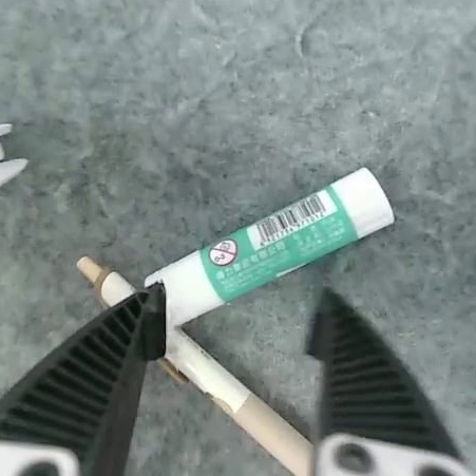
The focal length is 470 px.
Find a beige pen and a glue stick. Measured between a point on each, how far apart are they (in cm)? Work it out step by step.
Beige pen: pixel (188, 362), depth ≈ 16.6 cm
Glue stick: pixel (336, 216), depth ≈ 14.8 cm
Offset in the image plane ≈ 6.9 cm
Depth offset = 16.6 − 14.8 = 1.8 cm
Straight-line distance = √(offset in the image plane² + depth offset²) = √(6.9² + 1.8²) = 7.1 cm
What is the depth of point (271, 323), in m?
0.17
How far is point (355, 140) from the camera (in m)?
0.17
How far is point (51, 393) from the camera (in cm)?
9.0
